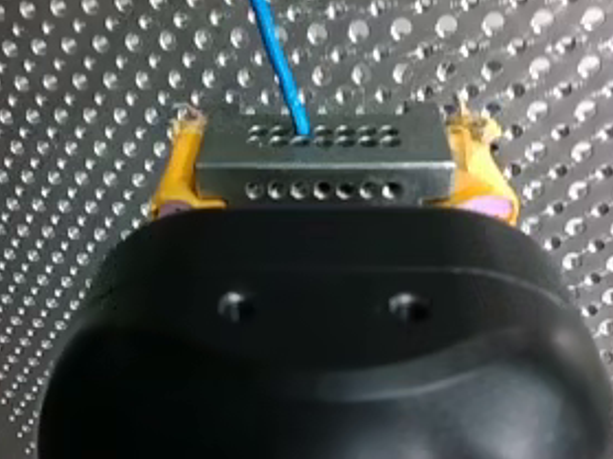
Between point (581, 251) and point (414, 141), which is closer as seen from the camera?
point (414, 141)

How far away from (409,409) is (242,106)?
11.54 inches

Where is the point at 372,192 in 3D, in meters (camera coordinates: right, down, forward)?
(0.012, -0.007, 0.121)

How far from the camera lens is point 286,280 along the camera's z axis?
81 millimetres

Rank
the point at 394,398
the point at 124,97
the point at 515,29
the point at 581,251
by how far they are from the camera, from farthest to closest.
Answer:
the point at 124,97 → the point at 581,251 → the point at 515,29 → the point at 394,398

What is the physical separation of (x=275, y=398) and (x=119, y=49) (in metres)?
0.318

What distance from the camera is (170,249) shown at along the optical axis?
8.8 centimetres

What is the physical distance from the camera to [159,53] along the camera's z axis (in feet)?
1.127

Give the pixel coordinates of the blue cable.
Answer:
(273,34)

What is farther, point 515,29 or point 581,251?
point 581,251

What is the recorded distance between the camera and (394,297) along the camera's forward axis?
0.079m

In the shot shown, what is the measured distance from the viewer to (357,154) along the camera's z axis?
0.394ft

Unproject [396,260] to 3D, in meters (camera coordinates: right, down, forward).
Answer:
(0.012, 0.004, 0.085)

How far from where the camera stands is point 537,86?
297mm

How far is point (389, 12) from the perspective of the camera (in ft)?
0.978

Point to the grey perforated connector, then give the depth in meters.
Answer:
[326, 141], 0.125 meters

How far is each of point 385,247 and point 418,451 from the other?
29 mm

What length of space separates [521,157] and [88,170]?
9.79 inches

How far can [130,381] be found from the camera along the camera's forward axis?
0.072m
